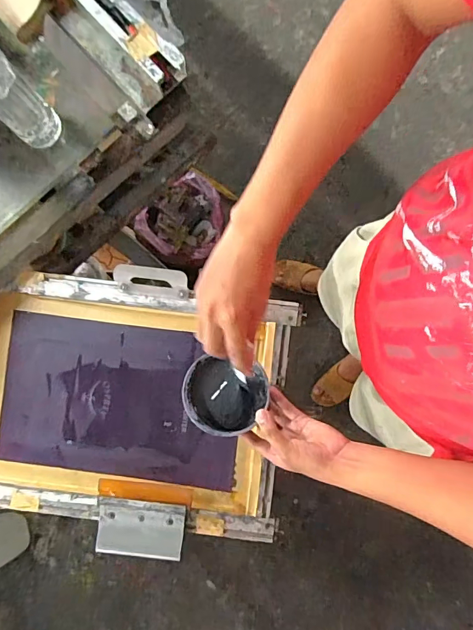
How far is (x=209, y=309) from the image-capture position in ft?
1.424

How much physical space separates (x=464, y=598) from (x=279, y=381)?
1.075m

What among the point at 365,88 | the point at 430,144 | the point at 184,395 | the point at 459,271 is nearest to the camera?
the point at 459,271

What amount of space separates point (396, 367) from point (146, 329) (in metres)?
0.464

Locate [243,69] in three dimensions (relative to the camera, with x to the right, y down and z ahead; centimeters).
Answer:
(2.9, -81.8, 148.7)

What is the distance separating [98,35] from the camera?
25.78 inches

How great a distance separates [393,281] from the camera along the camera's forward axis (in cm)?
37.6

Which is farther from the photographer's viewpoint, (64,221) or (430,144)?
(430,144)

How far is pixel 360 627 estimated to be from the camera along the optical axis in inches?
47.46

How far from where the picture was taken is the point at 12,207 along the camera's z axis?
645 millimetres

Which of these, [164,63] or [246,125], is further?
[246,125]

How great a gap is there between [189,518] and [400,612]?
36.92 inches

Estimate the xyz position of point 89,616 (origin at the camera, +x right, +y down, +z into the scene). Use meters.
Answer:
(-0.461, 0.956, 1.327)

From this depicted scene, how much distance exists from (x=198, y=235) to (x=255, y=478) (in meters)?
0.714

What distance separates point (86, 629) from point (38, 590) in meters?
0.194

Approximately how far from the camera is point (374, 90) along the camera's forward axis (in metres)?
0.377

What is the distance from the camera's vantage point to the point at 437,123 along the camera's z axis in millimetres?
1399

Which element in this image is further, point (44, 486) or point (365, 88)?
point (44, 486)

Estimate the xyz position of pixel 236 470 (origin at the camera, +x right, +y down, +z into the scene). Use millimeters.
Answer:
(2, 268, 721)

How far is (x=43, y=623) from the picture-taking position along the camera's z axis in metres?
1.320

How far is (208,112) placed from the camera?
1488 millimetres

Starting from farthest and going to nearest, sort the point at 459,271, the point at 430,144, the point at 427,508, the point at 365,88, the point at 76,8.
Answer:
1. the point at 430,144
2. the point at 76,8
3. the point at 427,508
4. the point at 365,88
5. the point at 459,271

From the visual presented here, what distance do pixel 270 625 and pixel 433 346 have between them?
1273 millimetres
